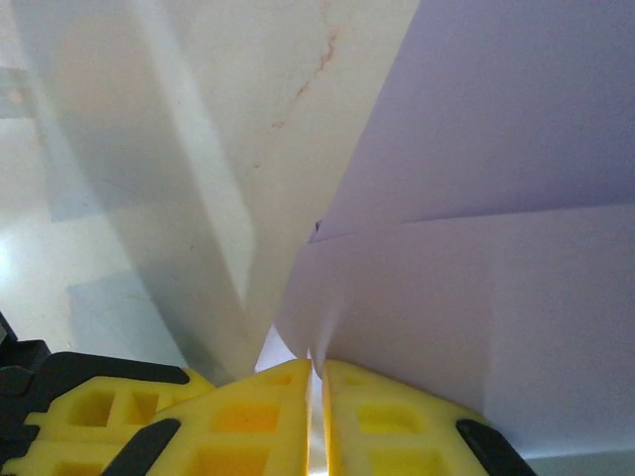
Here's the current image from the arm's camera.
<question>How far does the surface at (255, 337) lie from the point of view of this shot?
a. 2.8 cm
b. 5.5 cm
c. 1.4 cm
d. 11.1 cm</question>
<answer>d.</answer>
<question>is the camera less than 4.4 cm away from the surface at (290, 285)
a. Yes
b. No</question>
<answer>b.</answer>
<question>Between the surface at (74, 458) and the surface at (185, 323), which is at greater depth?
a. the surface at (185, 323)
b. the surface at (74, 458)</question>
<answer>a.</answer>
<question>Looking at this photo, what's the depth of the surface at (156, 89)?
a. 6.1 cm
b. 11.1 cm</question>
<answer>b.</answer>
<question>the camera and the surface at (166, 88) less than 5 cm apart?
a. No
b. Yes</question>
<answer>a.</answer>
<question>How far from the camera would you say the surface at (123, 228) is?
a. 15.0 cm
b. 27.3 cm
c. 49.8 cm</question>
<answer>a.</answer>
